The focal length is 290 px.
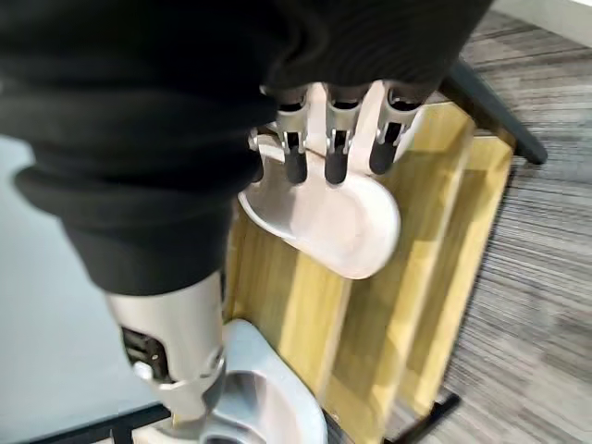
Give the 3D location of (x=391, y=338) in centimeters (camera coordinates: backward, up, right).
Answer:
(-42.0, -14.8, 15.6)

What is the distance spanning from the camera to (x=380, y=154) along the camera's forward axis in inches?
6.16

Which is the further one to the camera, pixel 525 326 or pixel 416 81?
pixel 525 326

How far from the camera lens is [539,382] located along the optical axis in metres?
0.495

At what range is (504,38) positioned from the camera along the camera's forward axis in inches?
21.20

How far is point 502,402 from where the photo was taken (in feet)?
1.754

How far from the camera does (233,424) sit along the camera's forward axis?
362 mm

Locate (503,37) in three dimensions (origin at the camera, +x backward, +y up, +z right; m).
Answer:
(-0.540, 0.373, 0.413)

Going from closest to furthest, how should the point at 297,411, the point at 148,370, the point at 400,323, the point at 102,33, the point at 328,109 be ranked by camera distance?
the point at 102,33 < the point at 148,370 < the point at 328,109 < the point at 297,411 < the point at 400,323

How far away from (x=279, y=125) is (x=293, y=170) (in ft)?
0.123

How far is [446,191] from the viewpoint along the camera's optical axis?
36.5cm

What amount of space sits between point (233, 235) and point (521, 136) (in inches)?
16.57

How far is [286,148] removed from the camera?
154 millimetres

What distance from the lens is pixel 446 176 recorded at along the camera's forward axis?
1.196ft

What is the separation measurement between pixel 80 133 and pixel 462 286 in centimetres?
59.5

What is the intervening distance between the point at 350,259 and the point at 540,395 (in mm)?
523

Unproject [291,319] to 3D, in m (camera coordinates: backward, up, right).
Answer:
(-0.345, -0.100, 0.010)

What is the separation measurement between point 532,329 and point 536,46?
49.7 centimetres

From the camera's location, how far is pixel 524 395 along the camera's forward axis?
1.676ft

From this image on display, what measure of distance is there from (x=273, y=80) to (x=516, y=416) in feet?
2.351

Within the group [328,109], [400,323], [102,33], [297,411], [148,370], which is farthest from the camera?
[400,323]

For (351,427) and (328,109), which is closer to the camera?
(328,109)

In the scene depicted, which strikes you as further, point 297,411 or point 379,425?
point 379,425
